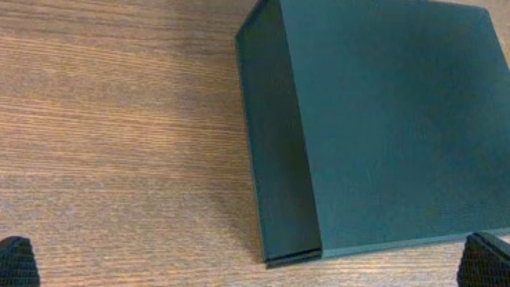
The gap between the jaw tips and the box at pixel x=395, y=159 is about 0.21 metres.
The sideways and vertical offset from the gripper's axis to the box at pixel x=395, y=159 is 0.09 metres right and 0.09 metres down.
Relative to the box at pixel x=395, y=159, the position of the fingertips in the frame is lower.
